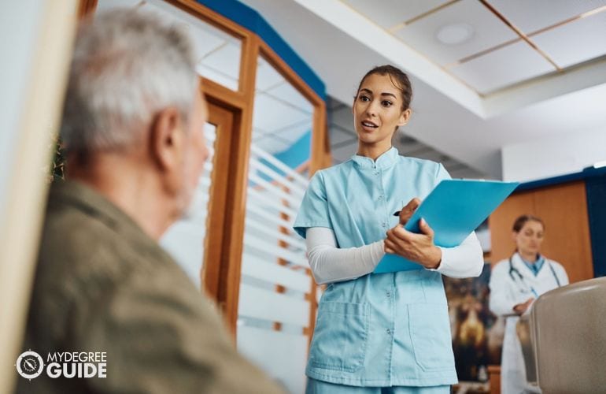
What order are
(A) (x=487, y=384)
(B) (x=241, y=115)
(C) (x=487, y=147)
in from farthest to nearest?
(A) (x=487, y=384) → (C) (x=487, y=147) → (B) (x=241, y=115)

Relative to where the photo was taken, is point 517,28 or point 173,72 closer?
point 173,72

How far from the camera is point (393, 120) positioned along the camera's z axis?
1.52m

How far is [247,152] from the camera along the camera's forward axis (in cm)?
345

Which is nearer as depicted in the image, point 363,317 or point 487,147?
point 363,317

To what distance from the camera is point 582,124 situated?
16.3ft

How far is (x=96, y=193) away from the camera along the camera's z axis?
511mm

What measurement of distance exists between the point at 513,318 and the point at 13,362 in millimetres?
4568

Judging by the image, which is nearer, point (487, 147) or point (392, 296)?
point (392, 296)

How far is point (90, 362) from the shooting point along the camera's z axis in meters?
0.43

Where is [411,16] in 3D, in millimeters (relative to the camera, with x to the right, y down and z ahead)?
(780, -1296, 3816)

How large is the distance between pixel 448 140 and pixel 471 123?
1.36 ft

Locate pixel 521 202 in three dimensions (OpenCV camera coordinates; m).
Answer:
(2.05, 0.06, 4.97)

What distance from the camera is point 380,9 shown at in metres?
3.77

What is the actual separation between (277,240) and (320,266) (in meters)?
2.50

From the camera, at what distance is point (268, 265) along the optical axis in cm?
354

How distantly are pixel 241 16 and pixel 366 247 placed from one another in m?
2.72

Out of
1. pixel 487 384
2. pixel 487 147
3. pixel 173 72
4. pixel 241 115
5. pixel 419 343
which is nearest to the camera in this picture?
pixel 173 72

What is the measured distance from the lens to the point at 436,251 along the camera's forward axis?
1186 millimetres

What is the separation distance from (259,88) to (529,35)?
2.10 metres

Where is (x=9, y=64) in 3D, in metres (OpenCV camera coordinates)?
(-0.22, -0.10, 0.39)

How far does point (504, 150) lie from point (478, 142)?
327 millimetres

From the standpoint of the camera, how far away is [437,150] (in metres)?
5.73
